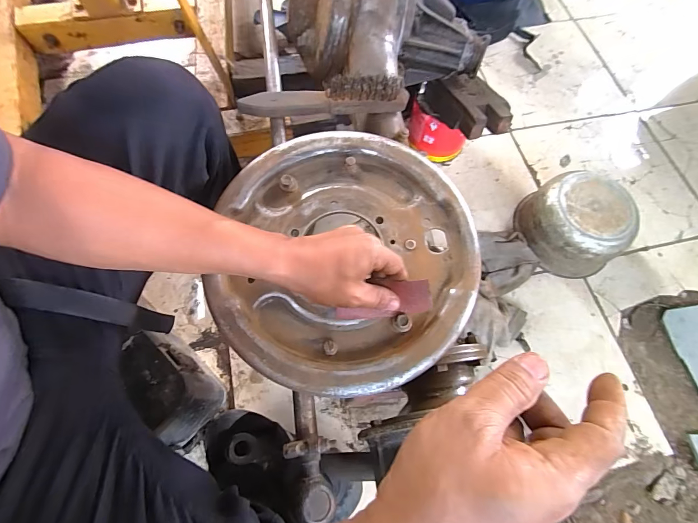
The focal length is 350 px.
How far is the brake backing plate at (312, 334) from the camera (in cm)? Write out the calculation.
Edges: (202, 278), (480, 278)
True size ≈ 31.1 cm
Apparent size = 480 - 202 = 278 px
Depth = focal length * true size / apparent size = 350 * 31.1 / 278 = 39.2 cm
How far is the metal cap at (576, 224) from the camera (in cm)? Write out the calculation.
Edges: (538, 263), (631, 195)
True size ≈ 26.2 cm
Apparent size = sqrt((631 - 538)^2 + (263 - 195)^2) = 115 px
Depth = focal length * true size / apparent size = 350 * 26.2 / 115 = 79.7 cm
